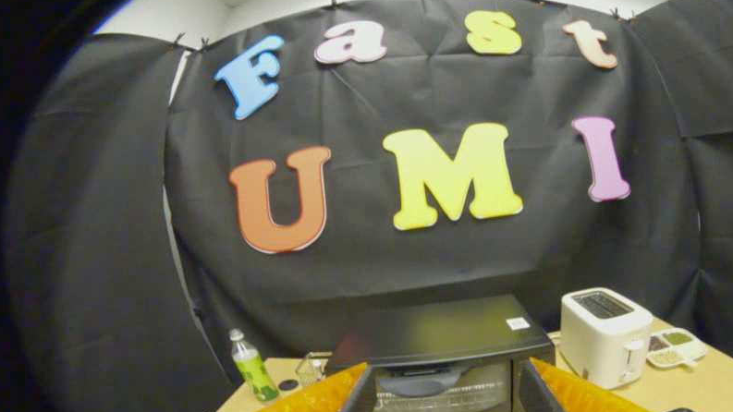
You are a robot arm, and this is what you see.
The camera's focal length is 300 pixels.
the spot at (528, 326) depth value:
359 millimetres
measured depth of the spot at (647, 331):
283 millimetres
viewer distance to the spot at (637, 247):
645 millimetres
